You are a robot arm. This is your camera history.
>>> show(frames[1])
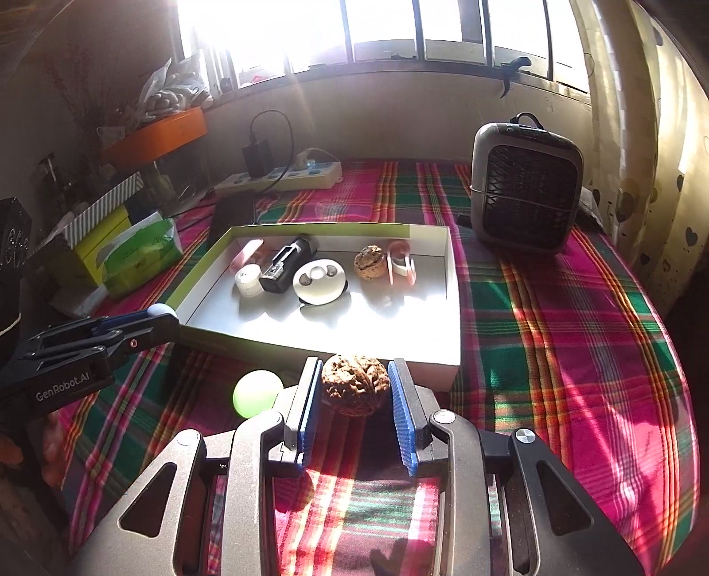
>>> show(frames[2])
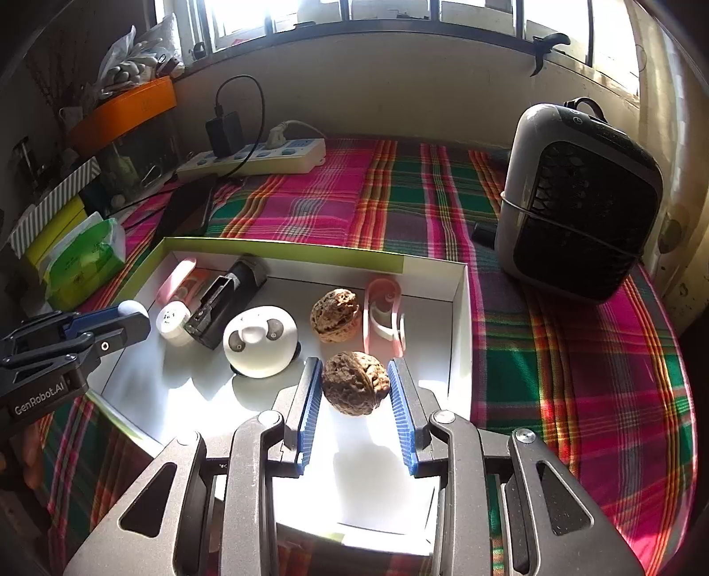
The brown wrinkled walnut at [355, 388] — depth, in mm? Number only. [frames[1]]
105

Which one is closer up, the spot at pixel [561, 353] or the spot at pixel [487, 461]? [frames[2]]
spot at pixel [487, 461]

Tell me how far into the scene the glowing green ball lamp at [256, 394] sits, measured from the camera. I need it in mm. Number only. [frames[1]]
146

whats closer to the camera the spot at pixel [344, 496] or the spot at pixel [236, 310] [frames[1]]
spot at pixel [344, 496]

